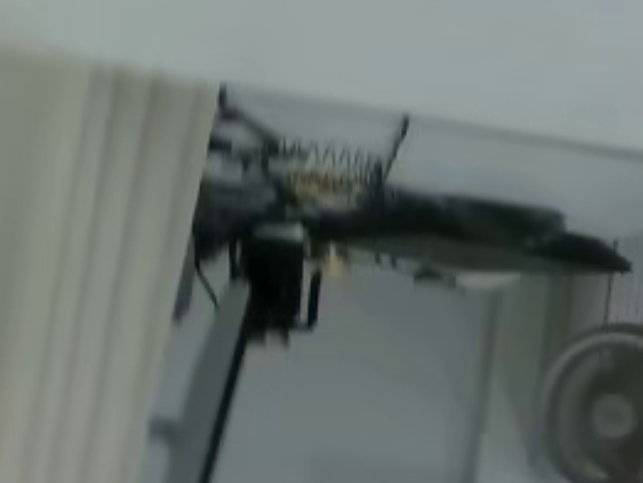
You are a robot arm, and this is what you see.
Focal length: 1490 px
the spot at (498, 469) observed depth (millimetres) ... 3031
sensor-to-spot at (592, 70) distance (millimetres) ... 573
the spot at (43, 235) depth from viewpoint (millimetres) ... 719
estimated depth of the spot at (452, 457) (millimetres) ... 3053
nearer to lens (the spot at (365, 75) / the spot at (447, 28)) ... spot at (447, 28)
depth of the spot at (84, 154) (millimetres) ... 728
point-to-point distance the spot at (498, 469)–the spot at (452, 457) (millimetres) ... 97
